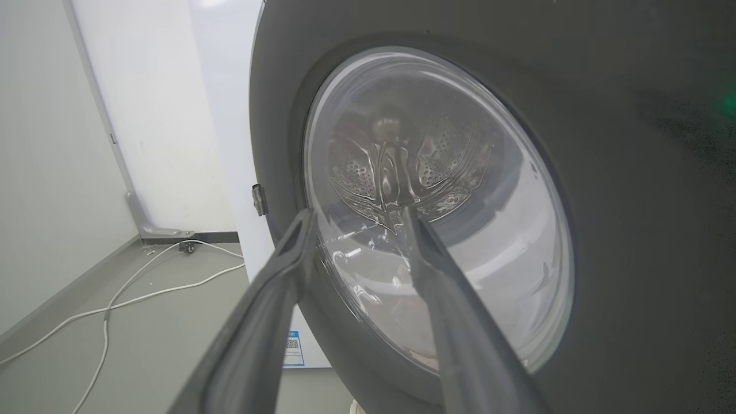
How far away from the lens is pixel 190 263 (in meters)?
1.065

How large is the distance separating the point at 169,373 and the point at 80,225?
0.619 meters

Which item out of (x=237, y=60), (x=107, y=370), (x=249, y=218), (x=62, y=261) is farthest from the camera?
(x=62, y=261)

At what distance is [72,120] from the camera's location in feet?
2.780

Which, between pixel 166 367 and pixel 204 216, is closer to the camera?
pixel 166 367

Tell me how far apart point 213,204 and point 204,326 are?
0.490 meters

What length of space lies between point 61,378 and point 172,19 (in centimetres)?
103.0

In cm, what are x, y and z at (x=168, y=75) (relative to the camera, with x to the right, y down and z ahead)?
(-66.1, -41.0, 91.8)

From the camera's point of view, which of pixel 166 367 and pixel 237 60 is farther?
pixel 166 367

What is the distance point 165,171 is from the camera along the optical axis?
1054mm

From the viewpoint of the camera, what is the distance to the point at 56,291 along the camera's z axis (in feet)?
2.645

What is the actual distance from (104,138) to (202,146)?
1.113 feet

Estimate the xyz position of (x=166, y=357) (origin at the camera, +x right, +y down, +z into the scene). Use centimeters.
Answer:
(-51.0, 40.6, 69.6)

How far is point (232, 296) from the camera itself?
89.1 centimetres

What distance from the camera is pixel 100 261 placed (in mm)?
965

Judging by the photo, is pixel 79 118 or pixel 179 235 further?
pixel 179 235

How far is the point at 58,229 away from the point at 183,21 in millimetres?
743

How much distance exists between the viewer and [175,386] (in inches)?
24.16

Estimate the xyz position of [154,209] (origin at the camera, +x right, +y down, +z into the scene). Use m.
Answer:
(-0.857, 0.044, 1.120)

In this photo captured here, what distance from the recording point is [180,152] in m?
1.023

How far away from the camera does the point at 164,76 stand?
36.13 inches

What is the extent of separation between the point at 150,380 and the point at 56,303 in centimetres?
48.5

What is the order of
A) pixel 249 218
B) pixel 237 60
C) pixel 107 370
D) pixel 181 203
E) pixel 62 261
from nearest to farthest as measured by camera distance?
pixel 237 60, pixel 249 218, pixel 107 370, pixel 62 261, pixel 181 203
